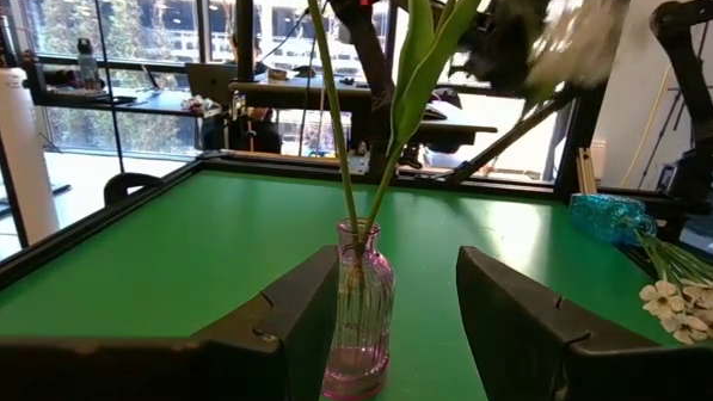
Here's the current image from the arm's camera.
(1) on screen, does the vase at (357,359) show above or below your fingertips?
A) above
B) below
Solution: B
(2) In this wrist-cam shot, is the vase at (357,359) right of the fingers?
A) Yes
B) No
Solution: B
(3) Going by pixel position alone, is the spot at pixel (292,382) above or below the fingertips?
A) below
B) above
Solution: A
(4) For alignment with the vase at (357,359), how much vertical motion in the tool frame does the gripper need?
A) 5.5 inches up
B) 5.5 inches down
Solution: B
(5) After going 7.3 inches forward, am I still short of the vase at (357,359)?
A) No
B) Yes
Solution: A
